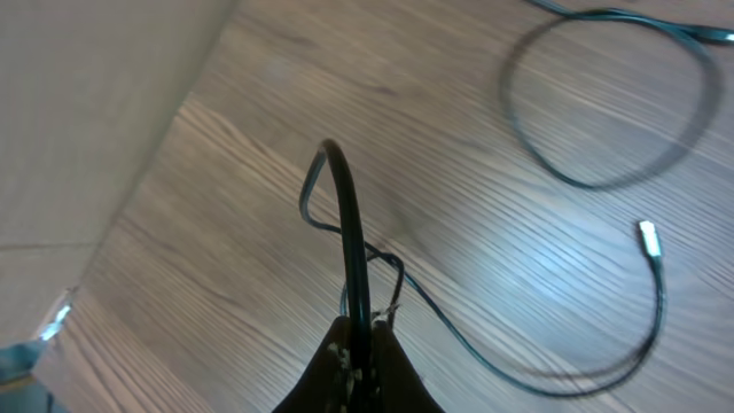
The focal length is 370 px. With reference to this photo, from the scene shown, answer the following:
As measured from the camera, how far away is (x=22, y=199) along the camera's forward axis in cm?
35.8

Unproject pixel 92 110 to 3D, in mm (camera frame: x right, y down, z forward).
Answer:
(-273, -95, 364)

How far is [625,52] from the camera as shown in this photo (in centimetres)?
32.8

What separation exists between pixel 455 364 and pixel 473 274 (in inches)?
3.49

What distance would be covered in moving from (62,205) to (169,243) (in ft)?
0.37

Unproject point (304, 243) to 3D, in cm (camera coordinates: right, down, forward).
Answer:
(-6.8, 3.9, 39.9)

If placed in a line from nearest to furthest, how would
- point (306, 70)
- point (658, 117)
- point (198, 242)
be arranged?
point (658, 117) → point (306, 70) → point (198, 242)

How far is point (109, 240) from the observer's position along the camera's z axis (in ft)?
1.52

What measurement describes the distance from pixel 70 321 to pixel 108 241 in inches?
4.77

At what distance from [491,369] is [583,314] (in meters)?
0.10

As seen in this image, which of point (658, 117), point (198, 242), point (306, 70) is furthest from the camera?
point (198, 242)

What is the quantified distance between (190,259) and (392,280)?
0.24 meters

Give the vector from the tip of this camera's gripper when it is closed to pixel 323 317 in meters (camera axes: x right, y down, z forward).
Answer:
(-0.046, 0.082, 0.298)

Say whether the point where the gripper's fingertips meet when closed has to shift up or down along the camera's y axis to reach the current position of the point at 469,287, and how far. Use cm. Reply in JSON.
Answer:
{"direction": "down", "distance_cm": 4.3}

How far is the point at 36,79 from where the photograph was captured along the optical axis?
31.1 centimetres

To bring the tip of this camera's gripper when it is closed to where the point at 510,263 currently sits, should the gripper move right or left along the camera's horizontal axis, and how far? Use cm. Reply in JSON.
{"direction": "right", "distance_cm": 13.5}

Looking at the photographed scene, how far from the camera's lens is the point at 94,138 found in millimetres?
383

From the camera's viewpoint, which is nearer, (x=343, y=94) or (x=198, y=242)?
(x=343, y=94)

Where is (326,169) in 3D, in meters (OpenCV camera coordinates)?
(-0.044, -0.040, 0.394)

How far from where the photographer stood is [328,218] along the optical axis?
0.39 m

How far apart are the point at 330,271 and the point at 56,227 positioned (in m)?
0.31

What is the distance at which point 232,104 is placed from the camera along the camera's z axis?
0.42 m

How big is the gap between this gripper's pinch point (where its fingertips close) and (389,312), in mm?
288

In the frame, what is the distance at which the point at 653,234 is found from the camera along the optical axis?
0.32m

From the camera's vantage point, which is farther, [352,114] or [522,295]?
[352,114]

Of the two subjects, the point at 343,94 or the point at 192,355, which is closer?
the point at 343,94

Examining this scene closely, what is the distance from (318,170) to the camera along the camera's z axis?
0.37m
